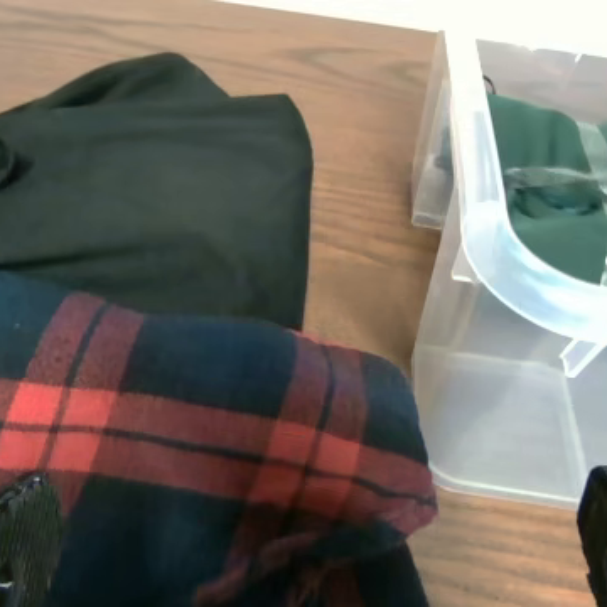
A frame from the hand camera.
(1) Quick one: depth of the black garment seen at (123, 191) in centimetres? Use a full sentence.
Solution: The black garment seen at (123, 191) appears at a camera distance of 25.0 centimeters.
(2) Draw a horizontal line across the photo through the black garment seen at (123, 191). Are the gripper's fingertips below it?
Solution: Yes.
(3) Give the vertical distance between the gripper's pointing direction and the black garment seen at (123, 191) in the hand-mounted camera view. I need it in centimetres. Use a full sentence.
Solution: The gripper's vertical error to the black garment seen at (123, 191), expressed in its own frame, is 0.9 centimeters up.
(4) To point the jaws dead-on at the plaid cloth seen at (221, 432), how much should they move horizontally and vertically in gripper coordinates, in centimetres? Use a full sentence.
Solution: Aligning the claw with the plaid cloth seen at (221, 432) in the tool frame takes 2.6 centimeters left and 3.9 centimeters down.
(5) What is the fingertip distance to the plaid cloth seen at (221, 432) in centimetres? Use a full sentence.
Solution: Distance from the claw tips to the plaid cloth seen at (221, 432) is estimated at 8.1 centimeters.
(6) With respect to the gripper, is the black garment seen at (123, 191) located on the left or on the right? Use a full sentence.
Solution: Relative to the gripper, the black garment seen at (123, 191) is on the left.
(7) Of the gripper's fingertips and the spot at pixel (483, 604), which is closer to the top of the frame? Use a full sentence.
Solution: The gripper's fingertips are nearer the top of the frame than the spot at pixel (483, 604).
